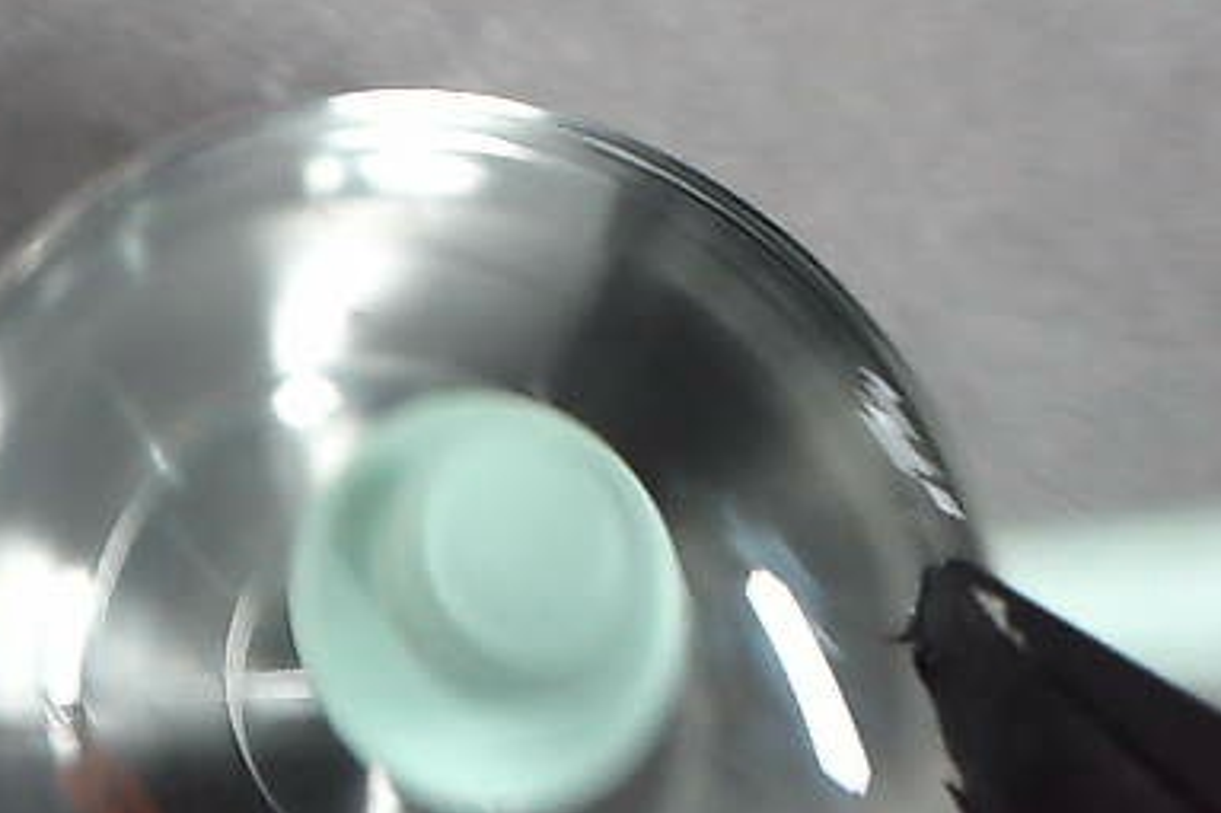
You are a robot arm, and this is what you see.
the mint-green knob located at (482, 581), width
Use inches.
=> 1.9 inches
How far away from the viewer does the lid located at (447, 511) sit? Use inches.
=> 6.4 inches
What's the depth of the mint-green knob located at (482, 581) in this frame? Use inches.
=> 6.4 inches
